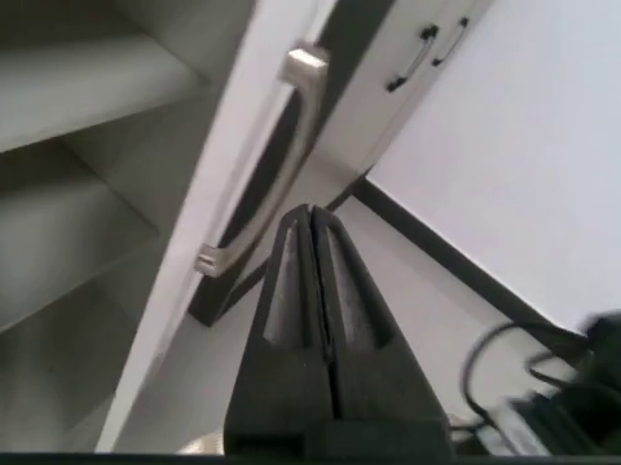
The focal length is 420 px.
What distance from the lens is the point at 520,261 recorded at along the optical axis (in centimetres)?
122.0

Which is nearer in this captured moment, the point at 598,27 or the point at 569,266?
the point at 598,27

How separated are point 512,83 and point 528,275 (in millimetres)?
528

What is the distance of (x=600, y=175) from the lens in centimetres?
105.9

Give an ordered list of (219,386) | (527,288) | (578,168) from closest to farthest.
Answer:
(219,386) < (578,168) < (527,288)

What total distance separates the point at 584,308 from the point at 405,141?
2.176 feet

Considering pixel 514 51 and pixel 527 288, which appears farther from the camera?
pixel 527 288

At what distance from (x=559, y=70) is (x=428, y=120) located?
299mm

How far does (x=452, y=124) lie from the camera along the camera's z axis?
1.135m

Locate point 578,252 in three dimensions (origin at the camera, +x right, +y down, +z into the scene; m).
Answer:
(0.703, 0.054, 1.157)

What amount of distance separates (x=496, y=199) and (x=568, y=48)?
386 millimetres

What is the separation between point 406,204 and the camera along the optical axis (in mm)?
1224

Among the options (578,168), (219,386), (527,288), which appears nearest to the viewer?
(219,386)

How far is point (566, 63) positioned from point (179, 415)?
3.719 ft

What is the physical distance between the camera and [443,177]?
1.178m

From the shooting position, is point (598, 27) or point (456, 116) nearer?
point (598, 27)

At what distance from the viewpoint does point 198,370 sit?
89.2 cm

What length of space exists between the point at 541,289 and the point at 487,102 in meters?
0.555

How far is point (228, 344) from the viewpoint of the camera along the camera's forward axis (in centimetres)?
94.6

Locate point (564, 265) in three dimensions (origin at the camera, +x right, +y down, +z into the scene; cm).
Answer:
(68.1, 9.0, 118.2)

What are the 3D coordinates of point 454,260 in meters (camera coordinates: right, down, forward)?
(0.420, 0.083, 1.273)

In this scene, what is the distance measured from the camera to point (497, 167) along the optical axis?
1148mm

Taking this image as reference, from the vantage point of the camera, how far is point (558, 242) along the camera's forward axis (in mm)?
1168
